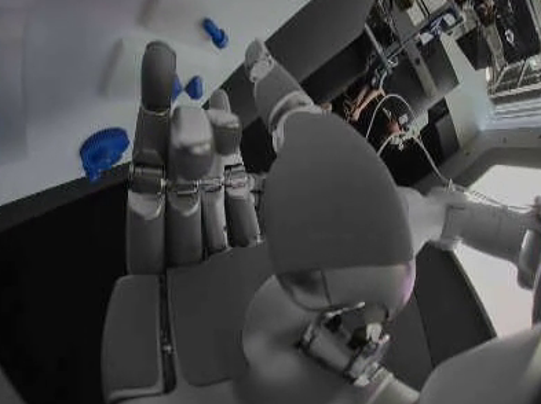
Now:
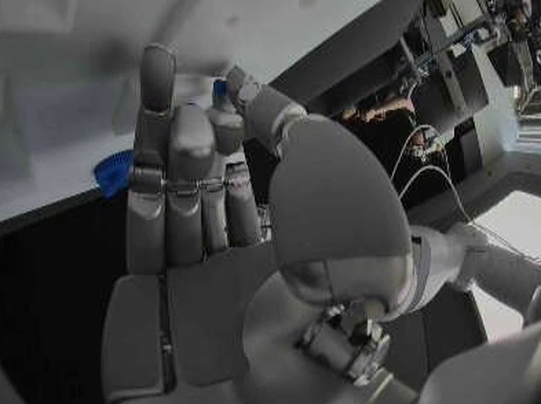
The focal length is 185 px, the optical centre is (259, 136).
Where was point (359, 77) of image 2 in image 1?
[332, 75]
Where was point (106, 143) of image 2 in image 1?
[94, 116]
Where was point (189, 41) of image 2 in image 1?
[171, 5]
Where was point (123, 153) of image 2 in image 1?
[107, 131]
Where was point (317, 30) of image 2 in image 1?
[277, 8]
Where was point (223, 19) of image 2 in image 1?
out of view
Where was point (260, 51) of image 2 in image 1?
[229, 24]
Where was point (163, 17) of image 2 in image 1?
out of view
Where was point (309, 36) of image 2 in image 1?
[270, 13]
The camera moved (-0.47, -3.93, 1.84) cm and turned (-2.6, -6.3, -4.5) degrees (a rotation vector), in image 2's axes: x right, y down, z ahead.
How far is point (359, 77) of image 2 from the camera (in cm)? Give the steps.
Same point in image 1: (332, 75)
Lens distortion: too large to triangulate
Estimated depth ≈ 131.1 cm
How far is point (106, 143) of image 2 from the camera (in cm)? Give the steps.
Same point in image 1: (94, 116)
Lens distortion: too large to triangulate
Estimated depth ≈ 13.3 cm
